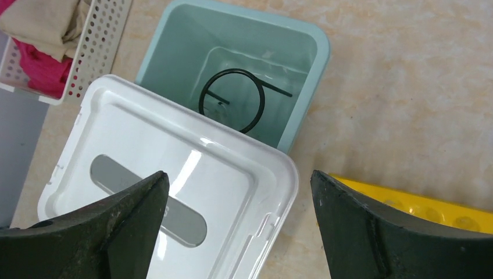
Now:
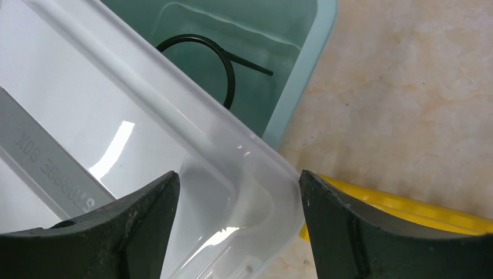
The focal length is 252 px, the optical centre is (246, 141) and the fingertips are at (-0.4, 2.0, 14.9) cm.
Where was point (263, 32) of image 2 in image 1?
[283, 65]
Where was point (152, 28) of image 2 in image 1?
[202, 65]
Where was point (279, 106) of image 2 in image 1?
[291, 119]
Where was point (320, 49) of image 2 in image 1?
[319, 76]
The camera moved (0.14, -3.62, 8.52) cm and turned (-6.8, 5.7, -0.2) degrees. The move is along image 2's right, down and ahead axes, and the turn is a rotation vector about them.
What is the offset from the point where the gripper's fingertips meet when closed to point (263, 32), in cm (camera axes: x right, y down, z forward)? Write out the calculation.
Match in image 1: (283, 65)
Lens distortion: small
Corrected for the turn = (283, 65) rotated by (6.8, -5.7, 0.2) degrees = (259, 32)
Disparity in x = 259 - 263 = -4 px, too small to triangulate
Depth by eye ≈ 26.3 cm
Right of the camera = (x - centre x) * depth / focal length = (263 - 246) * 26.3 / 252 = 1.8 cm
Down from the camera = (y - centre y) * depth / focal length = (32 - 141) * 26.3 / 252 = -11.4 cm
From the fingertips = (right, down, depth) - fingertips = (1.8, -11.4, 26.3) - (-0.4, 2.0, 14.9) = (2.2, -13.4, 11.4) cm
If I closed now, would that point be between the fingertips? no
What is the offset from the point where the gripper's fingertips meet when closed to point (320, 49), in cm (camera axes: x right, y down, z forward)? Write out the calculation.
Match in image 1: (319, 76)
Lens distortion: small
Corrected for the turn = (319, 76) rotated by (6.8, -5.7, 0.2) degrees = (295, 45)
Disparity in x = 295 - 320 = -25 px
Pixels from centre = 295 - 246 = 49 px
Depth = (focal length * move right - pixels from centre * move ahead) / disparity = (252 * 0.14 - 49 * 8.52) / (-25) = (35.28 - 417.48) / (-25) = -382.2 / (-25) = 15.3 cm
Right of the camera = (x - centre x) * depth / focal length = (320 - 246) * 15.3 / 252 = 4.5 cm
Down from the camera = (y - centre y) * depth / focal length = (49 - 141) * 15.3 / 252 = -5.6 cm
From the fingertips = (right, down, depth) - fingertips = (4.5, -5.6, 15.3) - (-0.4, 2.0, 14.9) = (4.9, -7.6, 0.4) cm
If I closed now, would that point be between the fingertips? no
